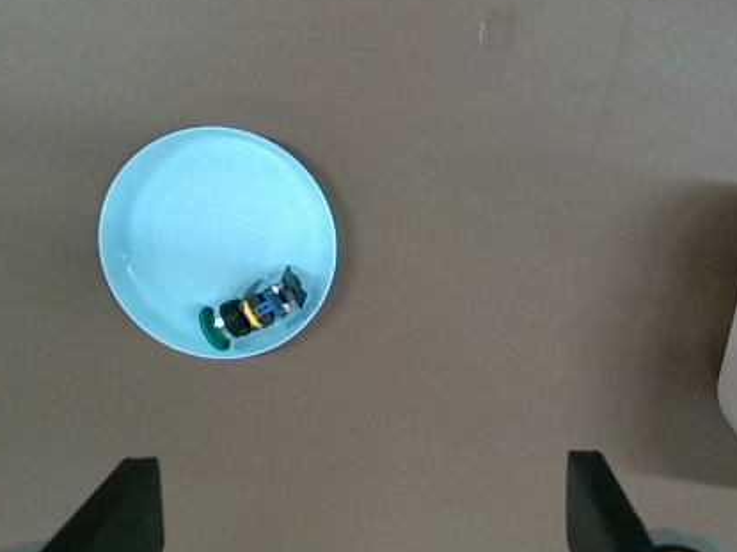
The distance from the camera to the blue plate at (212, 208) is 21.5 in.
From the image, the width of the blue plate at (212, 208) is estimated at 7.4 in.
